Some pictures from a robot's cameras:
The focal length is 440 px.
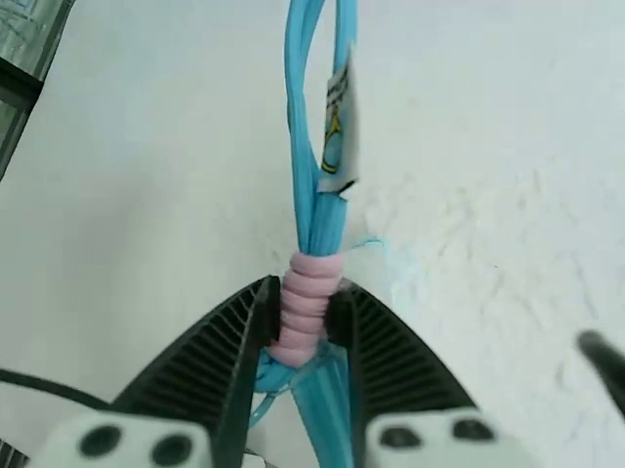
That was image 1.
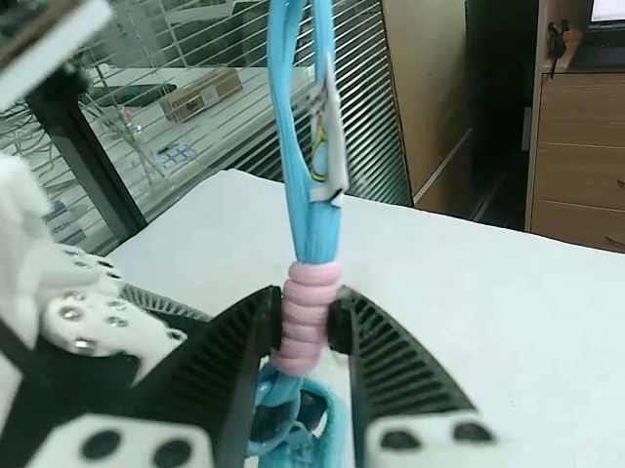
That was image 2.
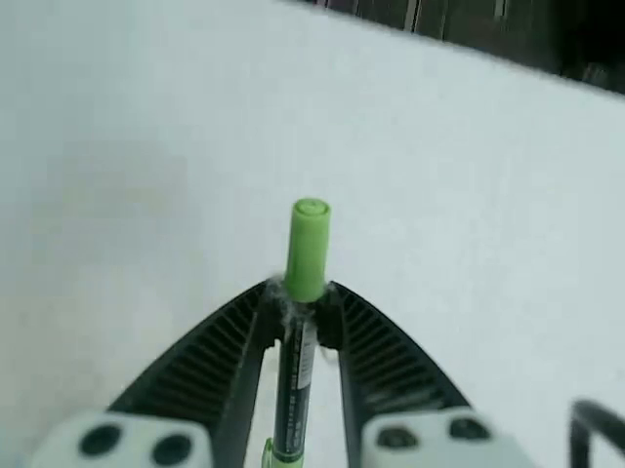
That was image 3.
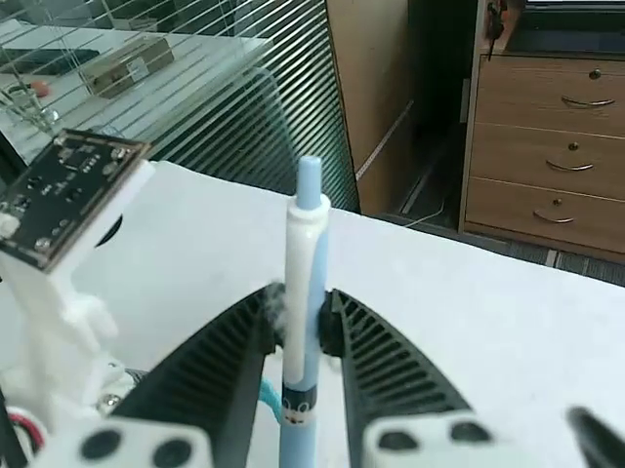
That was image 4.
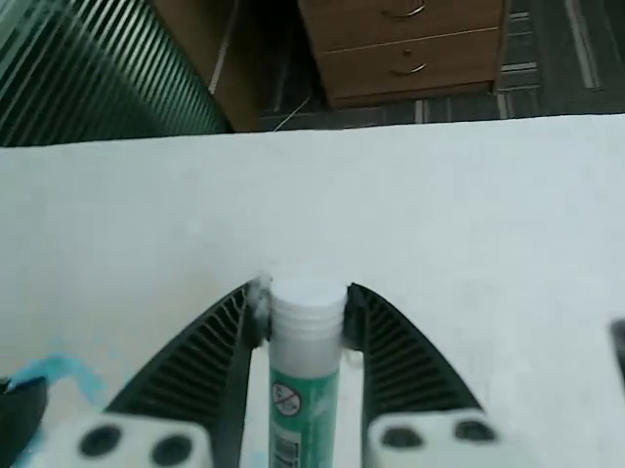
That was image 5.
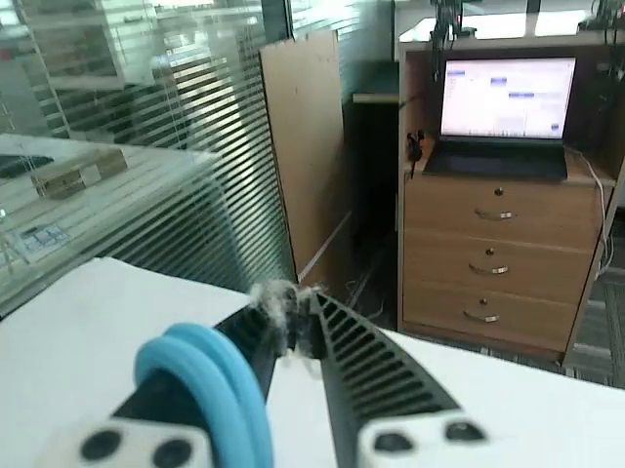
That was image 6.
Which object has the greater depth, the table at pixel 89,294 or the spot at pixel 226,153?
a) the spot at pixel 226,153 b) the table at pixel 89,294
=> a)
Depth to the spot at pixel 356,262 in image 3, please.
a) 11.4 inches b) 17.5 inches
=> a)
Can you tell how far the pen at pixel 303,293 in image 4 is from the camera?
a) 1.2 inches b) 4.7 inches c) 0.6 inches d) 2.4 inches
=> b)
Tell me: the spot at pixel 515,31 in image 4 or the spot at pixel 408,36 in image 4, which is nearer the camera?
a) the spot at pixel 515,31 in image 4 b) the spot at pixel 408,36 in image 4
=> a)
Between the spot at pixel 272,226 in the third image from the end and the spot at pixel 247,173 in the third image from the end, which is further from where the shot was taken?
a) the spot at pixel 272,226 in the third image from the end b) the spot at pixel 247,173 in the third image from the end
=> b)
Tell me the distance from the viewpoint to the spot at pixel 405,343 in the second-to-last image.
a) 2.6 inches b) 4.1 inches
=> b)
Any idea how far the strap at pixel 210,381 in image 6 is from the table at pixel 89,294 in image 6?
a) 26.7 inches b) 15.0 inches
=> a)
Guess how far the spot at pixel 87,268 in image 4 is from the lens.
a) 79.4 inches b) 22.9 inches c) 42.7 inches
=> b)
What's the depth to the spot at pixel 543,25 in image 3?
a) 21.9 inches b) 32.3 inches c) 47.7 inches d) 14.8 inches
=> c)
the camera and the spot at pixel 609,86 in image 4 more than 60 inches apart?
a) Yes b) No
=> b)
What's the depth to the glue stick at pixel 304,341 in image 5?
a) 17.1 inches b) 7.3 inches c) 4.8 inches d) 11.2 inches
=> c)
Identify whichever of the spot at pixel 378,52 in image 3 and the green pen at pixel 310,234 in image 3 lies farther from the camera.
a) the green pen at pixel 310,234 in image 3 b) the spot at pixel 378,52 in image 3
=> b)
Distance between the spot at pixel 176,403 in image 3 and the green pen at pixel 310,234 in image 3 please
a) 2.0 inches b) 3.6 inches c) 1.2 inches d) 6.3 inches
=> a)
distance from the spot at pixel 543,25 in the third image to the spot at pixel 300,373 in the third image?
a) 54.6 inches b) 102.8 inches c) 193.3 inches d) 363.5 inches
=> a)
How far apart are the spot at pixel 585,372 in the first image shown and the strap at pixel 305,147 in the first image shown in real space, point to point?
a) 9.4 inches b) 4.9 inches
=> a)
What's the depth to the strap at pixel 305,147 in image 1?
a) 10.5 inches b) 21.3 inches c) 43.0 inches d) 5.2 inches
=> d)
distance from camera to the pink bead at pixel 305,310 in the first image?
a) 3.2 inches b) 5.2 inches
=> b)
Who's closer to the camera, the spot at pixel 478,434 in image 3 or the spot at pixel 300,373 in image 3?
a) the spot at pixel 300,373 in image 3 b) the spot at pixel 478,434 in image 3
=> b)
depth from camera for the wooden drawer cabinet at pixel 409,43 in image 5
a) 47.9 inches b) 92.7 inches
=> a)
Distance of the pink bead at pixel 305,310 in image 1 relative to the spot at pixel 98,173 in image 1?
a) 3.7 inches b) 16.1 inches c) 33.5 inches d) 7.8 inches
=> b)
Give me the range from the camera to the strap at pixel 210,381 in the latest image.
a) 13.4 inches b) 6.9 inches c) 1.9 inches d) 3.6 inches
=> d)
